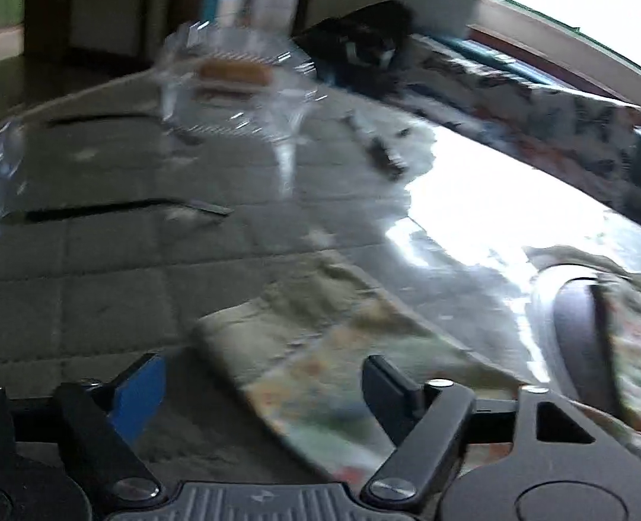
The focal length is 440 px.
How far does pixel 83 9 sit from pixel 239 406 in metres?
2.987

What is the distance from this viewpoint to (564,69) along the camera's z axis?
191.1 centimetres

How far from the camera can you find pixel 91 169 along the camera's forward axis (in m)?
0.273

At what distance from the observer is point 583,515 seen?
49 millimetres

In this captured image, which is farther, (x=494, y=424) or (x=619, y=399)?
(x=619, y=399)

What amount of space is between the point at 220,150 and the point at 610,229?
46.6 centimetres

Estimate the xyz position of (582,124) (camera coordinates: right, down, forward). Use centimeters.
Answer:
(115.7, -57.2, 160.7)

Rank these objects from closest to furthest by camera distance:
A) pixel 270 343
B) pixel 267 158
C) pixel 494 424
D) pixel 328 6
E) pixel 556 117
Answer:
pixel 494 424 < pixel 270 343 < pixel 267 158 < pixel 556 117 < pixel 328 6

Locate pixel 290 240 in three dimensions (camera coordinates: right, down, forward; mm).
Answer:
(-18, -12, 270)

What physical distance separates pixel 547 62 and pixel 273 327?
235.8 cm

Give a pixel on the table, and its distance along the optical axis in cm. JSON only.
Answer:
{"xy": [71, 278], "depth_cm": 19.6}

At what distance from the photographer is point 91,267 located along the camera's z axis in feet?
0.674

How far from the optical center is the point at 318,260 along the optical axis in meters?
0.260

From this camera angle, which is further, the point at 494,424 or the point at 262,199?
the point at 262,199

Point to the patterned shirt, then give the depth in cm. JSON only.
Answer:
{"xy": [309, 373], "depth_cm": 18.7}

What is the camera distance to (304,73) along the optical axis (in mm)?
357

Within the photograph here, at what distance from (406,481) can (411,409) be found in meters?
0.043

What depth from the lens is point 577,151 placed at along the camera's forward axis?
1638 mm

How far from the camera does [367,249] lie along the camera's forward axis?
0.284 meters
